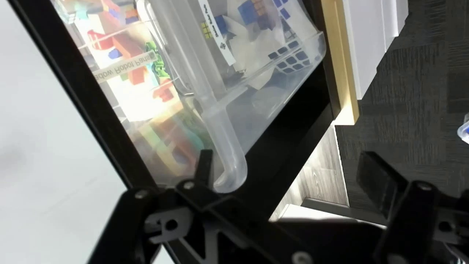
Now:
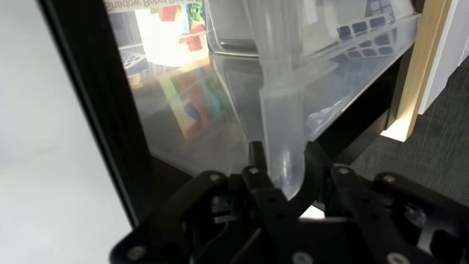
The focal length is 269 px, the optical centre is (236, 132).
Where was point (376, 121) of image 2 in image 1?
[321, 115]
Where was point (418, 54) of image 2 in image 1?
[336, 57]
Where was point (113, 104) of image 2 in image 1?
[125, 147]
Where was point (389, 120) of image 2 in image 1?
[334, 111]
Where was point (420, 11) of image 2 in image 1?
[323, 29]
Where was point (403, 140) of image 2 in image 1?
[353, 123]
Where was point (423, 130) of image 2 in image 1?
[392, 110]
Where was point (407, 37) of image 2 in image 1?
[319, 49]
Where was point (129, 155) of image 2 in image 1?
[140, 175]
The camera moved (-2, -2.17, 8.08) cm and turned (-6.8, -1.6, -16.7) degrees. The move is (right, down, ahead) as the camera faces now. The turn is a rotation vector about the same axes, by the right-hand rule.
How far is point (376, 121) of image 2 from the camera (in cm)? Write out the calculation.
Same point in image 1: (321, 115)
Lens distortion: small
Corrected for the turn = (321, 115) rotated by (6.8, 1.6, 16.7) degrees = (336, 110)
Shift in x = 336 - 376 = -40 px
Pixels from centre = 336 - 236 = 100 px
Depth = (focal length * move right - pixels from centre * move ahead) / shift = (269 * (-2) - 100 * 8.08) / (-40) = (-538 - 808) / (-40) = -1346 / (-40) = 33.6 cm
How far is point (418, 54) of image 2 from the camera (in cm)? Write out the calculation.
Same point in image 1: (336, 57)
Lens distortion: small
Corrected for the turn = (336, 57) rotated by (6.8, 1.6, 16.7) degrees = (371, 56)
Shift in x = 371 - 418 = -47 px
Pixels from centre = 371 - 236 = 135 px
Depth = (focal length * move right - pixels from centre * move ahead) / shift = (269 * (-2) - 135 * 8.08) / (-47) = (-538 - 1090.8) / (-47) = -1628.8 / (-47) = 34.7 cm
